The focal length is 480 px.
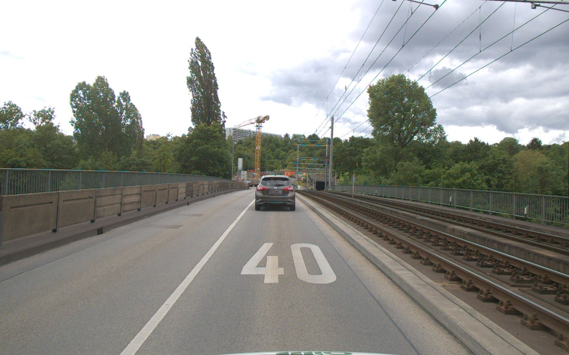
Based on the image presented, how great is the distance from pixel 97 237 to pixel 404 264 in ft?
23.4

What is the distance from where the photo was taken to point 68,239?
981cm

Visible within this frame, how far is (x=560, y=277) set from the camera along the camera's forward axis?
7489 millimetres

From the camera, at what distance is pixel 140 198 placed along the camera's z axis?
53.1 feet

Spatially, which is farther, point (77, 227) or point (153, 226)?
point (153, 226)

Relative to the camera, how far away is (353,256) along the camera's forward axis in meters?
8.91

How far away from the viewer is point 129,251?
9.09 m

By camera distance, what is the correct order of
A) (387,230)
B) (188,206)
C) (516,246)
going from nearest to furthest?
1. (516,246)
2. (387,230)
3. (188,206)

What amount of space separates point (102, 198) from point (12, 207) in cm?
430

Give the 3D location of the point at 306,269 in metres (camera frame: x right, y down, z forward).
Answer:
(0.27, 1.45, 7.69)

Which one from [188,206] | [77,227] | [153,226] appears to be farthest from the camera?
[188,206]

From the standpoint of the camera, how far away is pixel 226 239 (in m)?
11.0

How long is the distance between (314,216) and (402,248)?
7.63 metres

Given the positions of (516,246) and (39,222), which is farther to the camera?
(516,246)

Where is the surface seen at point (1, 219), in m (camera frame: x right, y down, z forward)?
(-4.81, 0.72, 8.00)

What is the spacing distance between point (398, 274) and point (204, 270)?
9.71ft

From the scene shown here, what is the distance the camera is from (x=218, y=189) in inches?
1545

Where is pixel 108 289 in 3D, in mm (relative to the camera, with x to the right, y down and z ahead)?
(-2324, 1411, 6164)

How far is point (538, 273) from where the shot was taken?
809 cm

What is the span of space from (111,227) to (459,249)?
8520 mm

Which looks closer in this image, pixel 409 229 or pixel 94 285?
pixel 94 285

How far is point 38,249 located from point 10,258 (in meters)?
0.92

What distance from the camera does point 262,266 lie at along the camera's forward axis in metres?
7.87
